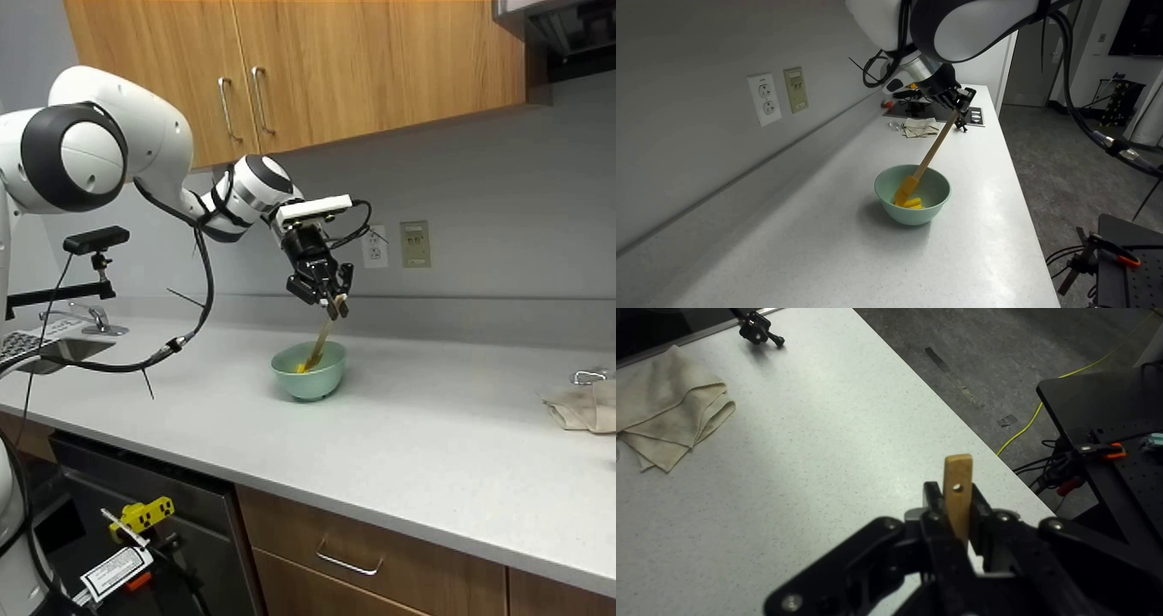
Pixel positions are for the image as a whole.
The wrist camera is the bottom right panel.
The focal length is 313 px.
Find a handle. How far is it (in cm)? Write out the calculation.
Pixel: (958, 502)
Edge pixels: (944, 500), (971, 501)
Size in pixels = √((971 - 944)² + (501 - 500)²) = 27 px
True size ≈ 1.3 cm
Distance = focal length × true size / size in pixels = 313 × 1.3 / 27 = 15.1 cm
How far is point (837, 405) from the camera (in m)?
0.470
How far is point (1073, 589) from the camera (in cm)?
7.9
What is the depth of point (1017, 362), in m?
1.796
